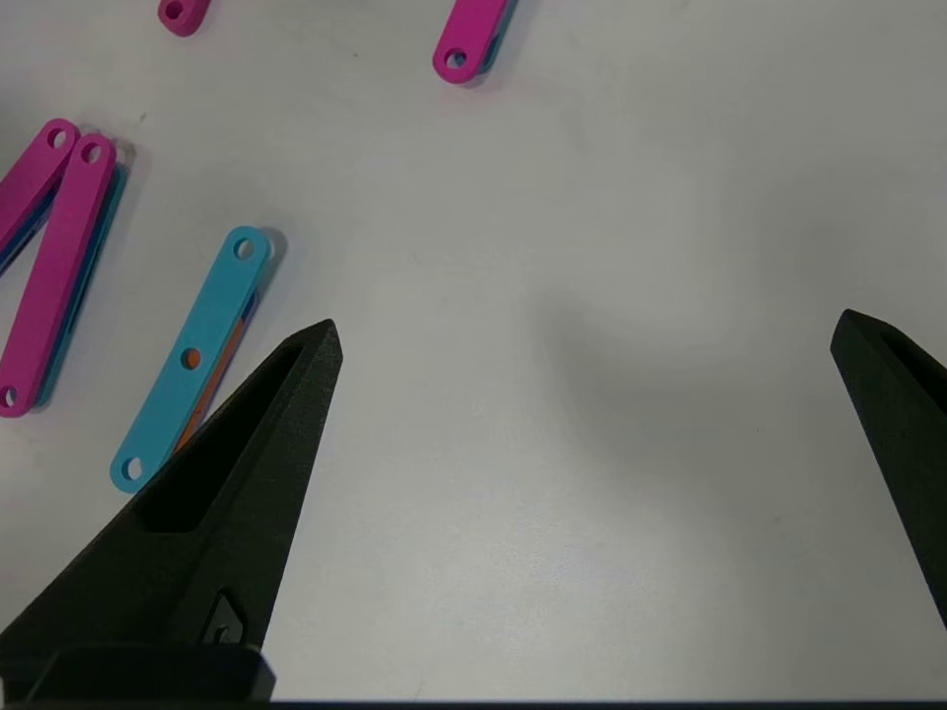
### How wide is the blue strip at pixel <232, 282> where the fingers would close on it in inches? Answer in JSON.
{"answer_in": 0.8}

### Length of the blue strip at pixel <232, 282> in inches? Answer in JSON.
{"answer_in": 4.6}

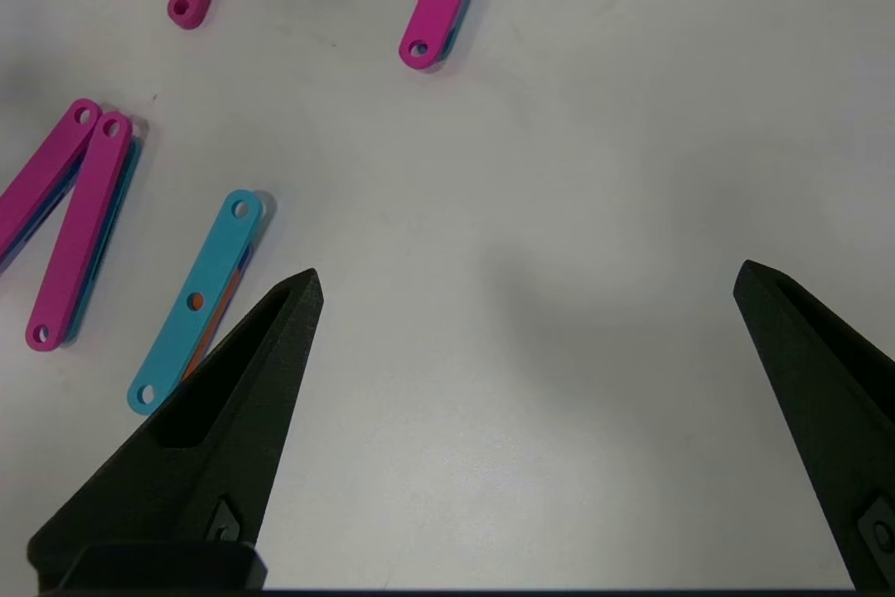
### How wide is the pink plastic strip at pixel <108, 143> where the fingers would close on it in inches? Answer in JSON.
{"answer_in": 0.9}

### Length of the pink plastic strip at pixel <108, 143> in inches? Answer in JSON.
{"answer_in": 5.0}

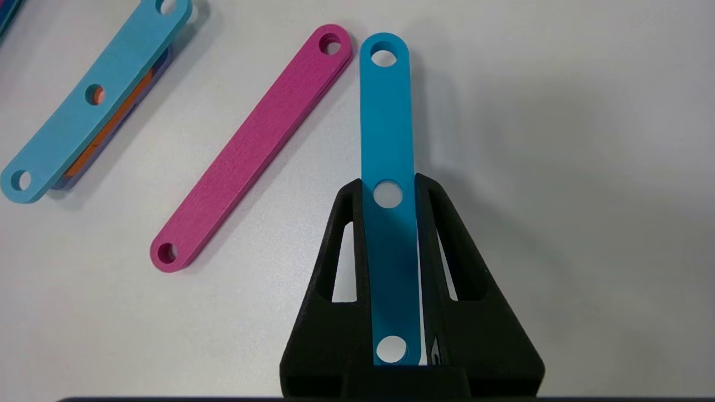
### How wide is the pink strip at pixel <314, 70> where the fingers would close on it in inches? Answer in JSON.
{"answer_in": 0.8}

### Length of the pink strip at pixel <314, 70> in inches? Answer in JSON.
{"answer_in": 5.0}

